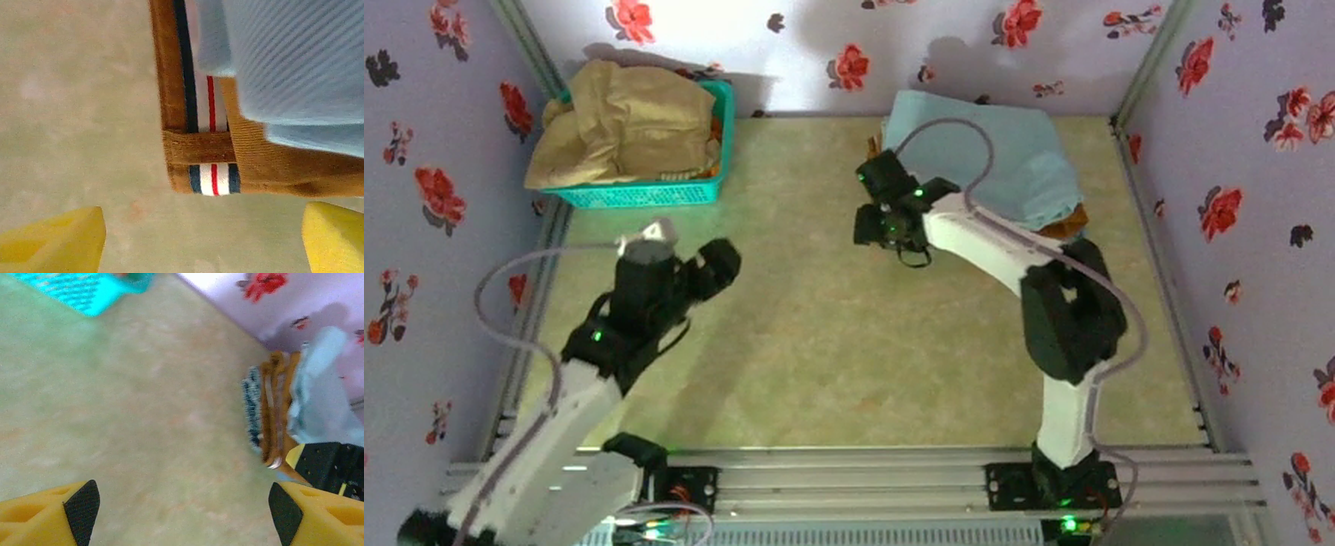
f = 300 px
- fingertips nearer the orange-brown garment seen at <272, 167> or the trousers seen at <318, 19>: the orange-brown garment
